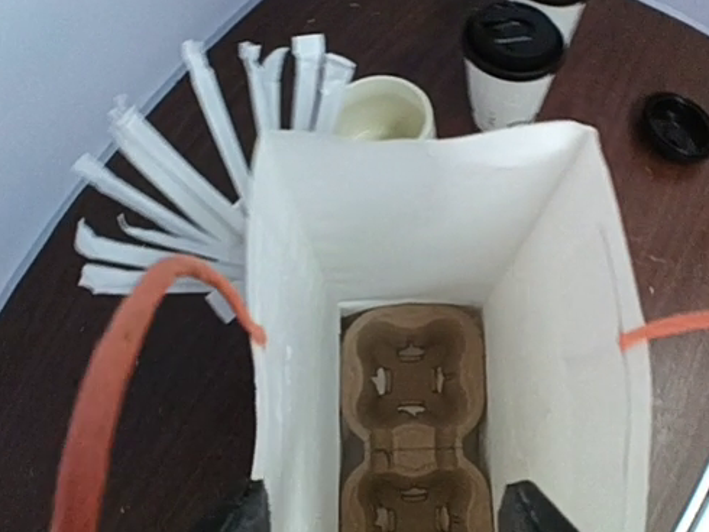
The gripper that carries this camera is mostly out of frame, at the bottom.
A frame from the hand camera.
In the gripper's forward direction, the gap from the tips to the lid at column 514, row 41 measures 33.3 cm.
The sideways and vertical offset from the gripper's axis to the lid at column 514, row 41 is 10.3 cm right and 9.6 cm up.
